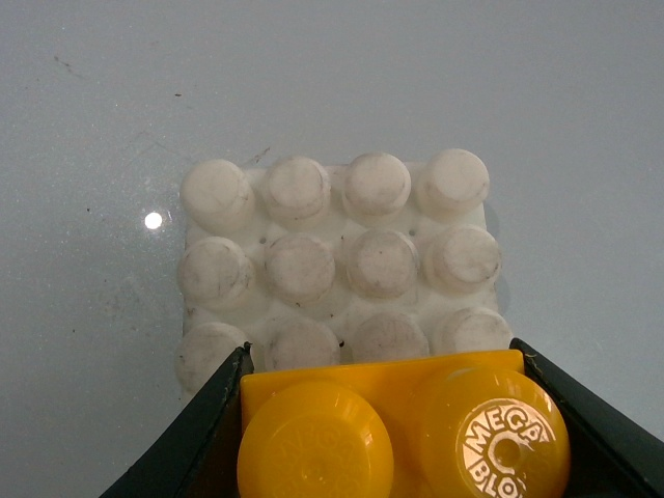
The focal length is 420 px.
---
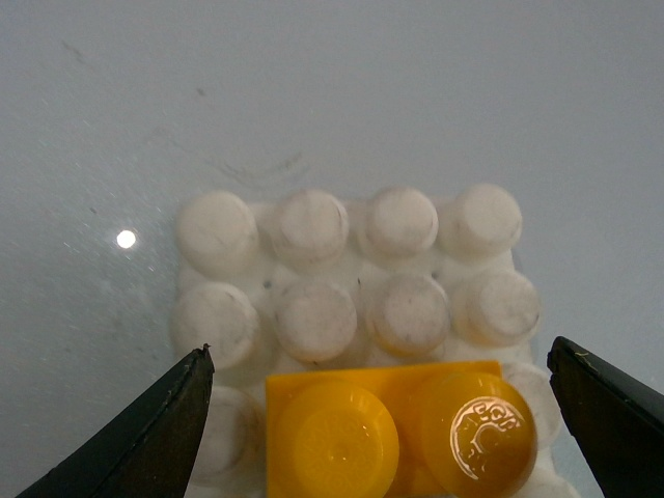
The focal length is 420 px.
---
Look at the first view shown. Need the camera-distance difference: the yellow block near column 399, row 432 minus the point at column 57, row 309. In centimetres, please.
about -9.8 cm
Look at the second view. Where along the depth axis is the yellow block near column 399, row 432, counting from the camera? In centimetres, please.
about 10.0 cm
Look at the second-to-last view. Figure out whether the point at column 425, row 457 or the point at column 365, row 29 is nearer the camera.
the point at column 425, row 457
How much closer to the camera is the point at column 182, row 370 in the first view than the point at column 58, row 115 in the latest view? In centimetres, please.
2.9 cm
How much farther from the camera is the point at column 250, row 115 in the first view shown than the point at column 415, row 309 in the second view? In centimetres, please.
6.3 cm
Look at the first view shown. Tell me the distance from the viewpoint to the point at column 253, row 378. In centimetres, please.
about 8.2 cm
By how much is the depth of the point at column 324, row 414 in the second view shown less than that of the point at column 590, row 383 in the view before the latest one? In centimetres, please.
8.5 cm
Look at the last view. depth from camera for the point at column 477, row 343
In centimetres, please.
about 13.9 cm
